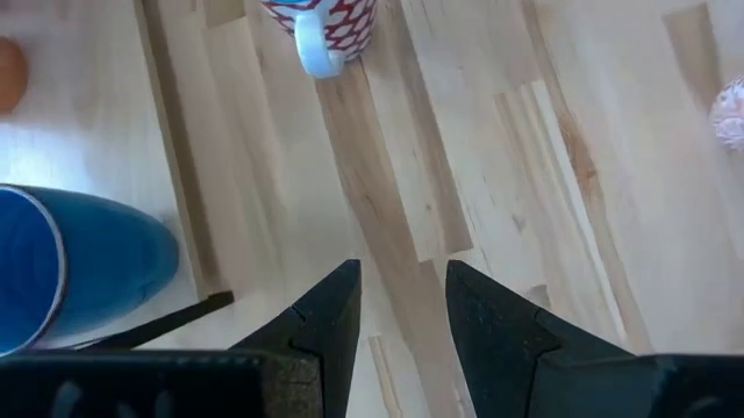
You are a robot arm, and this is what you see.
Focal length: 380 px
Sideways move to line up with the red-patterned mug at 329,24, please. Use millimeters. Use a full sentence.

The sideways correction needed to align the end effector with the red-patterned mug at 329,24 is 39 mm left.

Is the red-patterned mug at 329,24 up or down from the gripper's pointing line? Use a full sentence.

In the tool frame, the vertical direction toward the red-patterned mug at 329,24 is up.

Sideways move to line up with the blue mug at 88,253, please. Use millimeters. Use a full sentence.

The sideways correction needed to align the end effector with the blue mug at 88,253 is 157 mm left.

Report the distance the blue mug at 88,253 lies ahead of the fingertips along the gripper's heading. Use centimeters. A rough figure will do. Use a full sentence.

The forward distance from the fingertips along the gripper's axis to the blue mug at 88,253 is 8 cm.

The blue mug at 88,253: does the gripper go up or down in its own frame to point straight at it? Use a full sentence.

In the tool frame, the vertical direction toward the blue mug at 88,253 is down.

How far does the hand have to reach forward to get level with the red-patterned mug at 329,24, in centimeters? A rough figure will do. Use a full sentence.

The approach depth from the fingertips to the red-patterned mug at 329,24 is about 16 cm.

